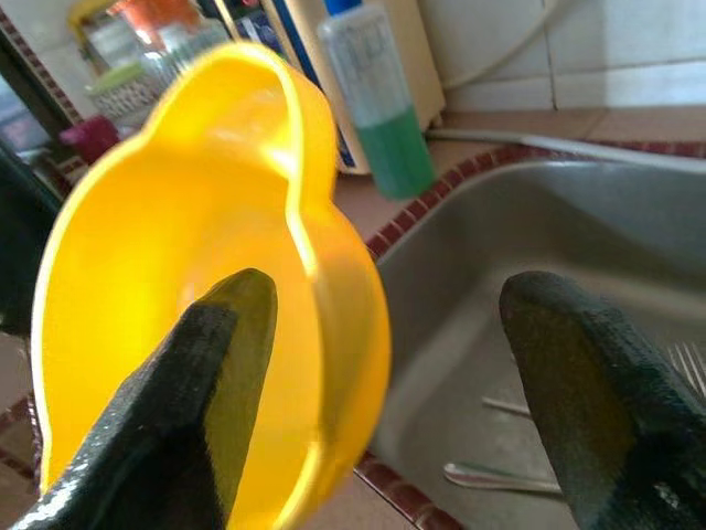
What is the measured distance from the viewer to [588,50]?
1.302 feet

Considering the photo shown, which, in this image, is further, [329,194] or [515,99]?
[515,99]

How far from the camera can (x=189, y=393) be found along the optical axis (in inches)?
2.39

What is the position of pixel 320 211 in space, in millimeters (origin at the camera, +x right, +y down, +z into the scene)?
(-6, -10, 92)

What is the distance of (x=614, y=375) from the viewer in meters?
0.062

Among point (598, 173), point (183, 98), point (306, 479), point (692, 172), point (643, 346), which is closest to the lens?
point (643, 346)

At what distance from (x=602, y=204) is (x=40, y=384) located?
40.8 cm

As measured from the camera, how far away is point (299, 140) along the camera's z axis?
89 mm

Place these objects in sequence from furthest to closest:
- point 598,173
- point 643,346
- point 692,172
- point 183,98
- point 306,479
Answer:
point 598,173
point 692,172
point 183,98
point 306,479
point 643,346

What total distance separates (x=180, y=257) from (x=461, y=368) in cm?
33.7

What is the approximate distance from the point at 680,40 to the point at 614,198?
0.128 m

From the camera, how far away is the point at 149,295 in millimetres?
166

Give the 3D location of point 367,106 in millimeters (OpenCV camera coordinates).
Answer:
(14, -131, 383)

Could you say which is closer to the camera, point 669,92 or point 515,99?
point 669,92

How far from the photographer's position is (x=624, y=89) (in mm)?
396

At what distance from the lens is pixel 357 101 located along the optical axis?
384mm

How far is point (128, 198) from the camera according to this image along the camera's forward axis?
0.143 metres

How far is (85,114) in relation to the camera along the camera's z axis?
33.25 inches

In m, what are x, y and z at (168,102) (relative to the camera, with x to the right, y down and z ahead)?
(-0.049, -0.042, 0.118)

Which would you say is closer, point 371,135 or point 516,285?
point 516,285

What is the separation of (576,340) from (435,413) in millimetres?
365

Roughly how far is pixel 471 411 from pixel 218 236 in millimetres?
322

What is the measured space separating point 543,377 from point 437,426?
0.344 meters
